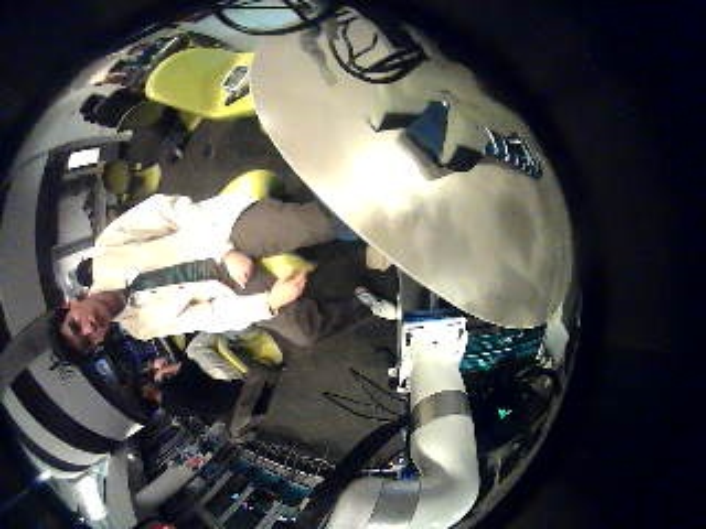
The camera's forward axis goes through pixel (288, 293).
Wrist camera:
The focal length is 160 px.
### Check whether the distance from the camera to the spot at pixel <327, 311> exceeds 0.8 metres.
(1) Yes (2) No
(2)

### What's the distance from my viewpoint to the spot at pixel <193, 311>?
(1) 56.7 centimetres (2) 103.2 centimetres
(1)

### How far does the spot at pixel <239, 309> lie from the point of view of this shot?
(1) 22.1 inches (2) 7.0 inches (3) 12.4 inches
(1)

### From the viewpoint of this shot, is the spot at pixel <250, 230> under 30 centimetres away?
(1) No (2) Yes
(1)

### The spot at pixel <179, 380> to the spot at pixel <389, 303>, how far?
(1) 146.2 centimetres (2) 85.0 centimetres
(1)

